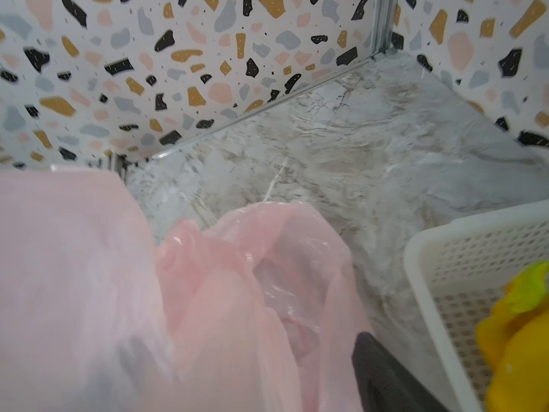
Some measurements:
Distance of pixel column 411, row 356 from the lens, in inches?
12.9
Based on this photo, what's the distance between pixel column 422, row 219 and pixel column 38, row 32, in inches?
28.1
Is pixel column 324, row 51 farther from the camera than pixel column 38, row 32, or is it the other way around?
pixel column 324, row 51
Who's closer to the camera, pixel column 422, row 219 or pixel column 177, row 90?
pixel column 422, row 219
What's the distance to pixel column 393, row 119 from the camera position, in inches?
20.2
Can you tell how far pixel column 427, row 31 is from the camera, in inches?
21.0
